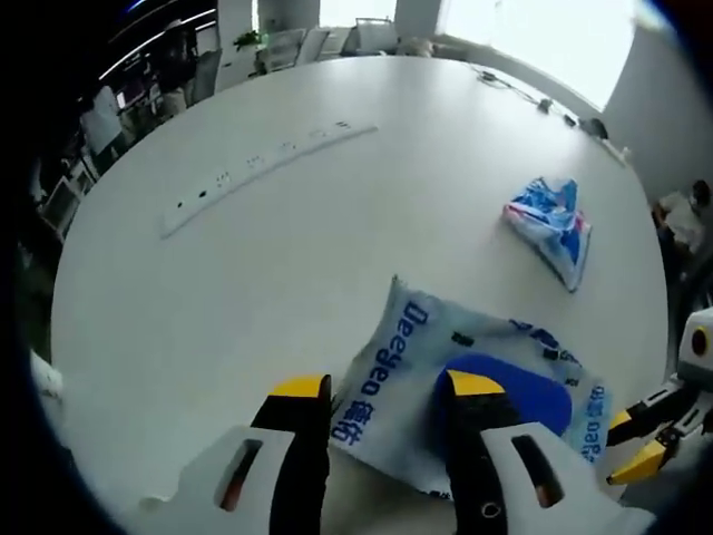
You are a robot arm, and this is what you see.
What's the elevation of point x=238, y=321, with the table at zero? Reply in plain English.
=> Point x=238, y=321 is 0.0 cm above the table.
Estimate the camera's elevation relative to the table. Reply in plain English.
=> The lens's height over the table is 14.6 cm.
